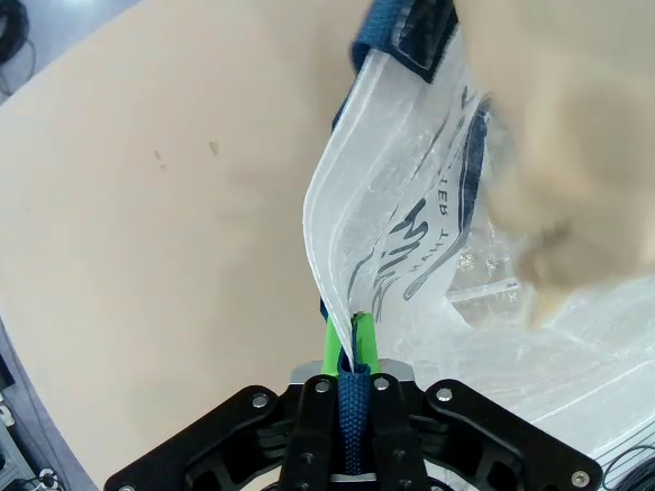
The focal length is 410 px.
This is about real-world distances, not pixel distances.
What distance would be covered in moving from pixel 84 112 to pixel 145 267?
181 millimetres

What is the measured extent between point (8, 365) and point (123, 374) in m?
1.759

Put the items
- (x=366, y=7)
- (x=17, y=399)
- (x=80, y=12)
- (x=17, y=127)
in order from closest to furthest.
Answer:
1. (x=366, y=7)
2. (x=17, y=127)
3. (x=80, y=12)
4. (x=17, y=399)

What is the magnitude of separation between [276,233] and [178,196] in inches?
4.08

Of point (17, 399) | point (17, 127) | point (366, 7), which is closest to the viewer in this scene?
point (366, 7)

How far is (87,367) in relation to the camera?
0.409m

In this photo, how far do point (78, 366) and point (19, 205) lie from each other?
0.206 metres

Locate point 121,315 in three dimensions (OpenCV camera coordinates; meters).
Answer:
(-0.220, 0.074, 0.394)

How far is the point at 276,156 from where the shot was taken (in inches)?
14.14

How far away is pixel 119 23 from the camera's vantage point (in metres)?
0.349

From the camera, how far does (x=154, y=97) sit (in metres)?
0.359

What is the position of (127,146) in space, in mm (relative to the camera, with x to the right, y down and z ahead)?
(-201, -99, 368)

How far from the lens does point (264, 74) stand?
34.9cm

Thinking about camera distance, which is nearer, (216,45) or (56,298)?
(216,45)

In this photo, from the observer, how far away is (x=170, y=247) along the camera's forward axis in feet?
1.242

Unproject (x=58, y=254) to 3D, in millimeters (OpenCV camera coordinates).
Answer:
(-303, 10, 391)

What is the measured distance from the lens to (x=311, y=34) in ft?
1.118

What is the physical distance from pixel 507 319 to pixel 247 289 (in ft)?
0.799

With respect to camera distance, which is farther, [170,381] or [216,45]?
[170,381]

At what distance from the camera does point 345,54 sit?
1.120ft

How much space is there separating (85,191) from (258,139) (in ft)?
0.652

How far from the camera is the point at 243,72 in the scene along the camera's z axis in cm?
35.0

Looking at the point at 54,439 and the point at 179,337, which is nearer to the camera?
the point at 179,337
